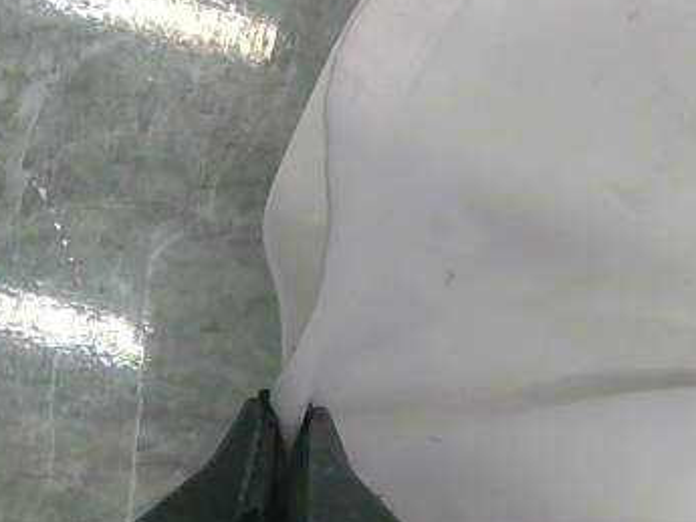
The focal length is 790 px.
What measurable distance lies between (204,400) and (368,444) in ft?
0.152

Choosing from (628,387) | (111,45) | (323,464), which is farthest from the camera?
(628,387)

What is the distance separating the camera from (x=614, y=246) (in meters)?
0.213

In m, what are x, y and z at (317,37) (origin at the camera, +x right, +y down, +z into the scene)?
(-0.008, -0.055, 0.201)

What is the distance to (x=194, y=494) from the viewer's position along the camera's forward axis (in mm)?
95

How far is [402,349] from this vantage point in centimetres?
20.9

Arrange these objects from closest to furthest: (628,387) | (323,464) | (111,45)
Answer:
(323,464) < (111,45) < (628,387)

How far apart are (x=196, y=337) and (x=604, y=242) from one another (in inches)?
4.39

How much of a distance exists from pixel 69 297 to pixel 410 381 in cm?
9.3

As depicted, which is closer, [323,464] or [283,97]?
[323,464]

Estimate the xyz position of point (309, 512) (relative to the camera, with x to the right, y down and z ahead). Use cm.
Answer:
(-0.4, 2.9, 8.9)

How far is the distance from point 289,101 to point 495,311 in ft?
0.252

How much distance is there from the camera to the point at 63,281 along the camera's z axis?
0.668 ft

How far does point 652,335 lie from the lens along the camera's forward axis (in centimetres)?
22.0

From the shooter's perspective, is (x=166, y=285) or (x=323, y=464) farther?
(x=166, y=285)

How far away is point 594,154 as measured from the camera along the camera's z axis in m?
0.209

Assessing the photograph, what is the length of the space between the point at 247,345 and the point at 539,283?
80mm

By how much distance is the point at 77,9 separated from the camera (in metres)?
0.193

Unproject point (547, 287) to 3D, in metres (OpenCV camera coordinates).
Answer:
(0.054, 0.007, 0.214)

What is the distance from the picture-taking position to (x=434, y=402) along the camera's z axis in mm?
214

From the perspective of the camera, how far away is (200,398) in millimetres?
213
